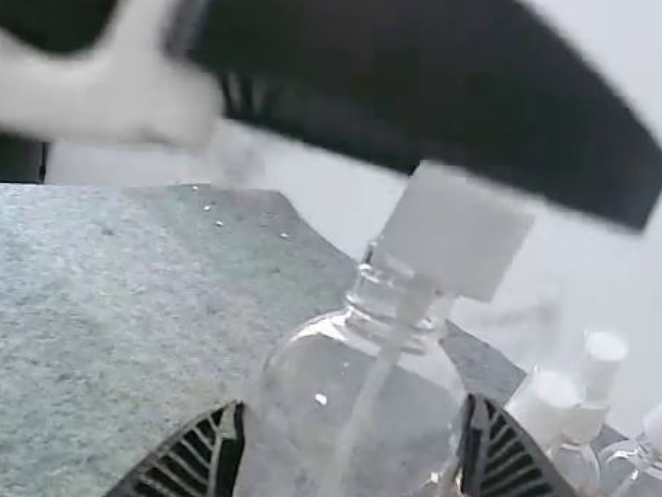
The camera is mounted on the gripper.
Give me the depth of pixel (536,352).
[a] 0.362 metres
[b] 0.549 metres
b
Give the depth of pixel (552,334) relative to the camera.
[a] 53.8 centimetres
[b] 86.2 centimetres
a
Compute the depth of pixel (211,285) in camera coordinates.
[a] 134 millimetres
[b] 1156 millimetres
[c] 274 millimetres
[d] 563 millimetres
d
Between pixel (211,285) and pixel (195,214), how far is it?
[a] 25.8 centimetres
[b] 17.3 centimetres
b
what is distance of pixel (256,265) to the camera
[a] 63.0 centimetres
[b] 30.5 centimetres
a
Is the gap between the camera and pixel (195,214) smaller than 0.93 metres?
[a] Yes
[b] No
a
